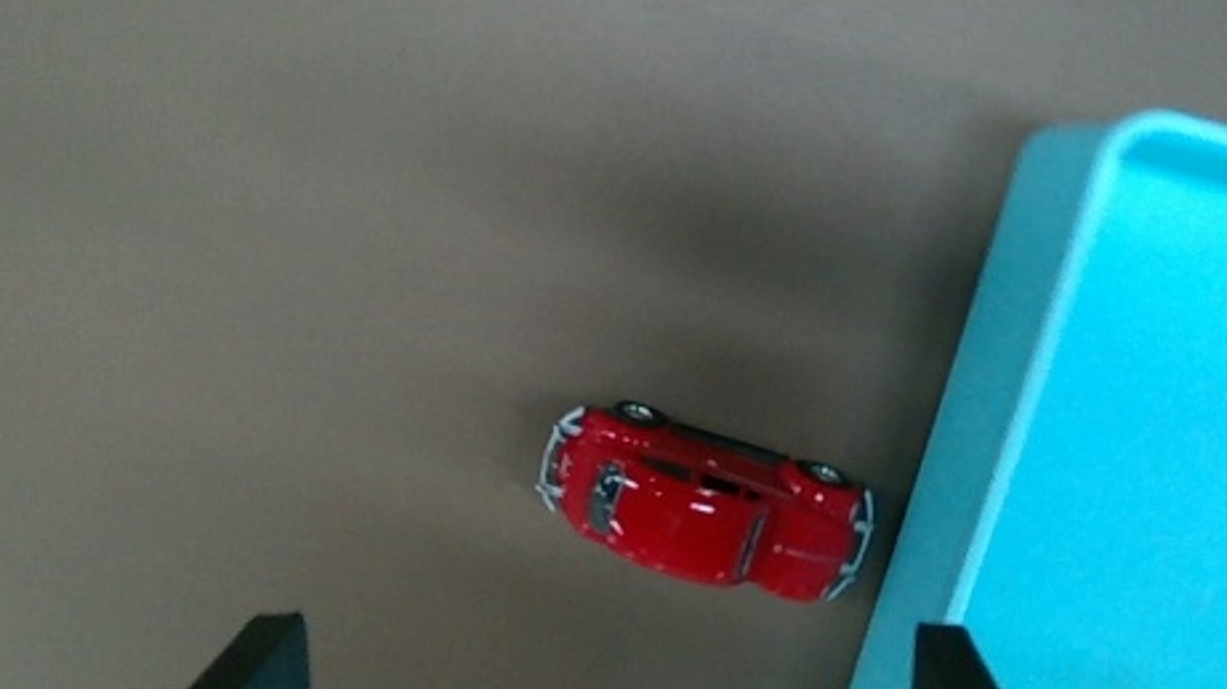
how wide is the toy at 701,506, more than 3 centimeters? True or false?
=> true
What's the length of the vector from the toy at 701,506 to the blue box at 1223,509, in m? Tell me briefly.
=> The toy at 701,506 and the blue box at 1223,509 are 0.188 meters apart.
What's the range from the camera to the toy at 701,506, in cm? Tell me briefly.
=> Measured from the camera, the toy at 701,506 is 33.3 centimeters away.
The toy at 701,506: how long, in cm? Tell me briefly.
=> The actual length of the toy at 701,506 is close to 11.3 centimeters.
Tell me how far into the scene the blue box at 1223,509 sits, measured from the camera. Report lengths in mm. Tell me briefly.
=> The distance from the camera to the blue box at 1223,509 is 363 millimeters.
